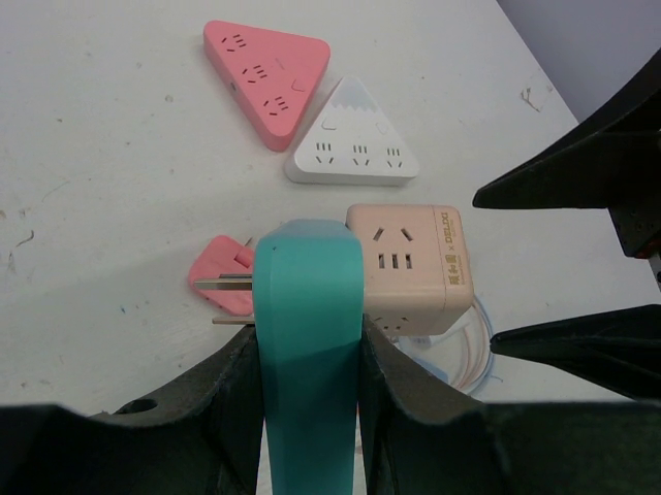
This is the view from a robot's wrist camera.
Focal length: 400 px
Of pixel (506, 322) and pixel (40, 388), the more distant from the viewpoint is pixel (506, 322).
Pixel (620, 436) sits 3.2 centimeters from the camera.
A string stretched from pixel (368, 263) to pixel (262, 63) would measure 32.0 centimeters.
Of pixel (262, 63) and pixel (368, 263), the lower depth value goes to pixel (368, 263).
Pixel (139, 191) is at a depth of 35.5 centimeters.
